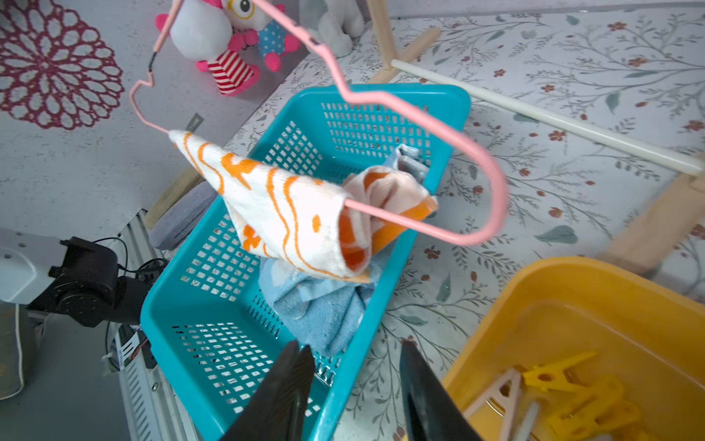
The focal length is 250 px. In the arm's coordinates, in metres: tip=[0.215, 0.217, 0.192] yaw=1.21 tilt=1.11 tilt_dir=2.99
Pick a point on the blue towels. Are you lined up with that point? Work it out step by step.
Blue towels: at (324, 309)
Where the gripper would land if it went straight down: (426, 381)
Error right in the image ≈ -0.090 m
Error up in the image ≈ 0.060 m
Image right, in the arm's axes = (cos(yaw), sin(yaw)) = (cos(1.21), sin(1.21)) = (0.353, 0.936)
Image up, in the arm's axes = (-sin(yaw), cos(yaw)) = (-0.936, 0.353)
Move = error right * image right + error up * image up = -0.090 * (0.353, 0.936) + 0.060 * (-0.936, 0.353) = (-0.088, -0.063) m
Goal = tip + move = (0.215, 0.217) + (-0.088, -0.063) = (0.127, 0.154) m
Length of the move = sqrt((-0.088)^2 + (-0.063)^2) = 0.108 m
Lined up (within 0.02 m)? 0.108 >= 0.02, so no
